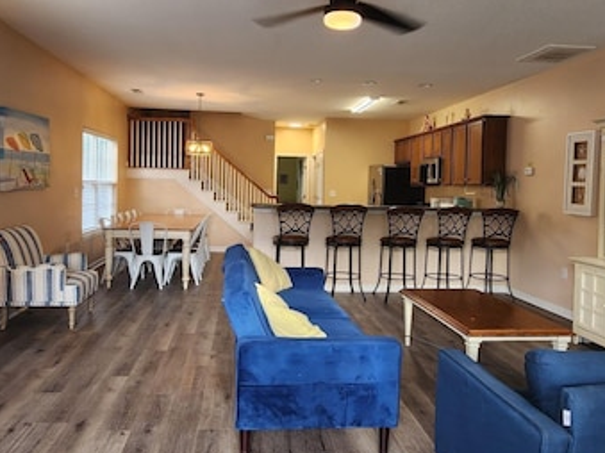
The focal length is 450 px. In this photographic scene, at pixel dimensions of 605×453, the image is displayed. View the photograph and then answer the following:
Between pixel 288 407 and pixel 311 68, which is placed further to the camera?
pixel 311 68

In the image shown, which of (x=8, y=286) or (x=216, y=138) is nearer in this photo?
(x=8, y=286)

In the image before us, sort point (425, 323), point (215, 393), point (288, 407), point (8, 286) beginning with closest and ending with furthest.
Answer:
point (288, 407) → point (215, 393) → point (8, 286) → point (425, 323)

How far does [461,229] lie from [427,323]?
5.85 ft

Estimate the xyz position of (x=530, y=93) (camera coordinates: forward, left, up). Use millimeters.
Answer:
(5858, -2894, 1717)

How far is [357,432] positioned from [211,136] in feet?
26.7

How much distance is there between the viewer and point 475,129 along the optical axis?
21.4ft

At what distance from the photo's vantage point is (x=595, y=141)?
4.78 metres

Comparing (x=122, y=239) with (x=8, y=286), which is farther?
(x=122, y=239)

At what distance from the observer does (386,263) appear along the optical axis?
638 centimetres

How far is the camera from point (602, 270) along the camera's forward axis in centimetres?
409

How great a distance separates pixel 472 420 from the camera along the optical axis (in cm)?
191

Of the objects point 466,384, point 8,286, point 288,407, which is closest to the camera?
point 466,384

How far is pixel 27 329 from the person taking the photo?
422 cm

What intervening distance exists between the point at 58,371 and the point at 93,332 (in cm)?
87

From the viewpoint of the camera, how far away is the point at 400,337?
440cm

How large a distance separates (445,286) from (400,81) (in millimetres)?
2848

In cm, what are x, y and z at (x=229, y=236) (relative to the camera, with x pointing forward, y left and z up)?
(946, 156, -18)

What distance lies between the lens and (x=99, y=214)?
291 inches

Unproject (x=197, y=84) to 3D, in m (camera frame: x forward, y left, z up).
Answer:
(6.42, 1.55, 2.08)

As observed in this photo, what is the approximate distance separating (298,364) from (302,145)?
385 inches

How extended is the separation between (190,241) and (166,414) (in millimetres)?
3364

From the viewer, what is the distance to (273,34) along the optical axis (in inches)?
165
